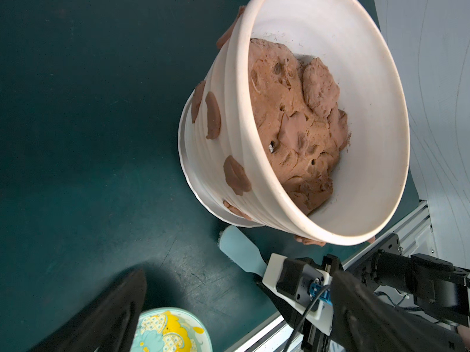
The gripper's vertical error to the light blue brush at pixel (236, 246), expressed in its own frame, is 12.4cm down.
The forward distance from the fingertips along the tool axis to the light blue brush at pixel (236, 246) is 13.9cm.
